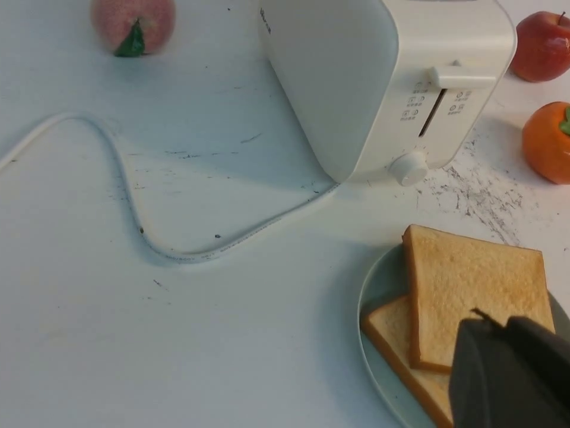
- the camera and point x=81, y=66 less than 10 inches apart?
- no
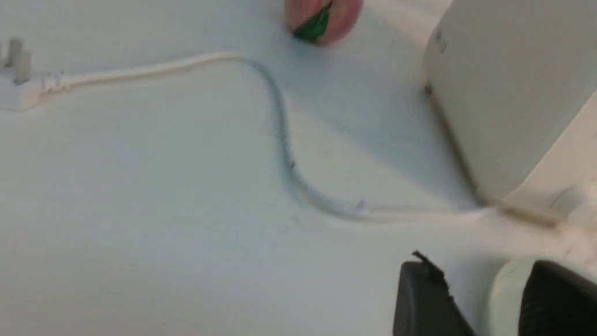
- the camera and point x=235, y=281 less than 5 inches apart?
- no
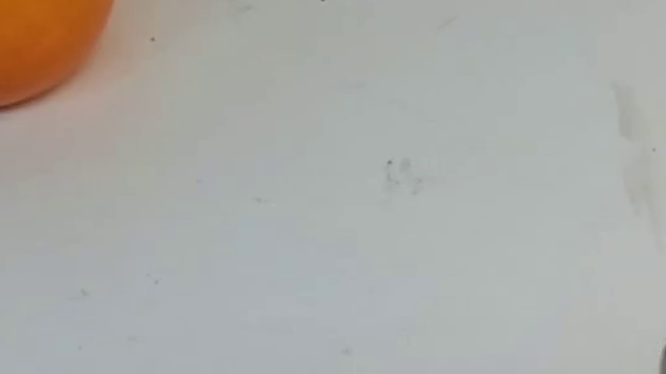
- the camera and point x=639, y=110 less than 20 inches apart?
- yes
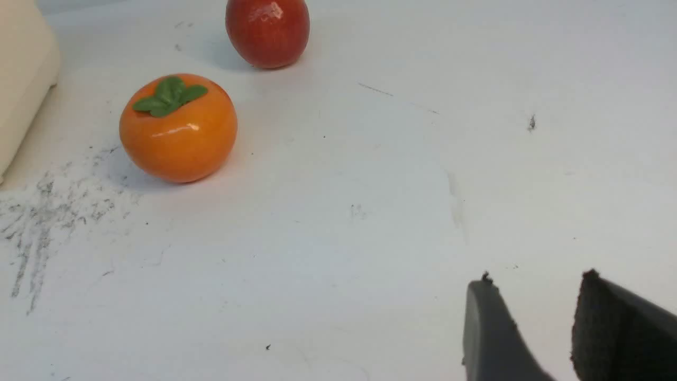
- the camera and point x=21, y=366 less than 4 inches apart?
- no
